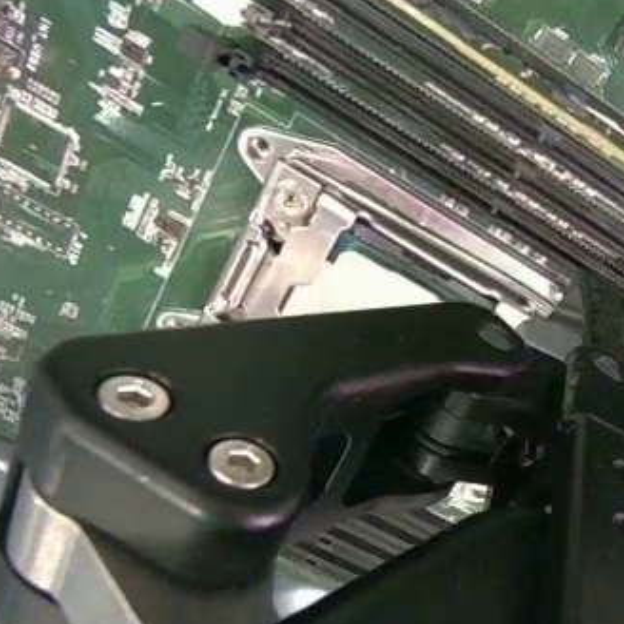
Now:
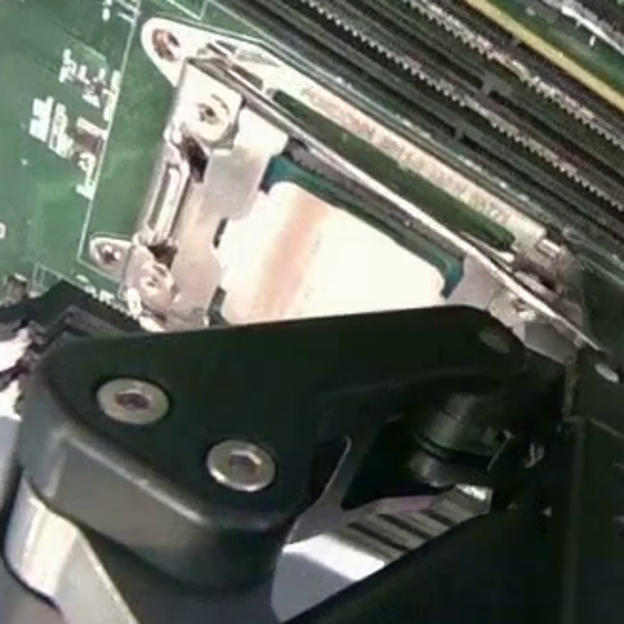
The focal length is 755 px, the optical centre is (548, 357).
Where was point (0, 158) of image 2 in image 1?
[89, 246]
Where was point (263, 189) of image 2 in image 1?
[329, 259]
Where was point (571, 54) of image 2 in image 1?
[580, 146]
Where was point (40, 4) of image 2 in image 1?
[155, 119]
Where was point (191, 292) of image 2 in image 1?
hidden
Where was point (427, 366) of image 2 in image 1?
on the gripper
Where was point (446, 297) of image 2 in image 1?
hidden
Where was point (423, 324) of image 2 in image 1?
on the gripper
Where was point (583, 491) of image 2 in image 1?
on the gripper
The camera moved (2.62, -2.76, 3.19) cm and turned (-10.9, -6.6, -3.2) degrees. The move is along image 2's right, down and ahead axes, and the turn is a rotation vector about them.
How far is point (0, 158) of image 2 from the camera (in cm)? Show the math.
In image 1: (89, 246)
Lens distortion: too large to triangulate
Depth by eye ≈ 16.1 cm
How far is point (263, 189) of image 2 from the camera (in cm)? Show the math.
In image 1: (329, 259)
Lens distortion: small
Without the rotation = (329, 259) rotated by (10.9, 6.6, 3.2) degrees = (423, 102)
Disparity in x = 423 − 263 = 160 px
Pixels from centre = 423 − 548 = -125 px
Depth = (focal length × move right − pixels from centre × move ahead) ÷ disparity = (755 × 2.62 − (-125) × 3.19) ÷ 160 = (1978.1 − (-398.75)) ÷ 160 = 2376.85 ÷ 160 = 14.9 cm
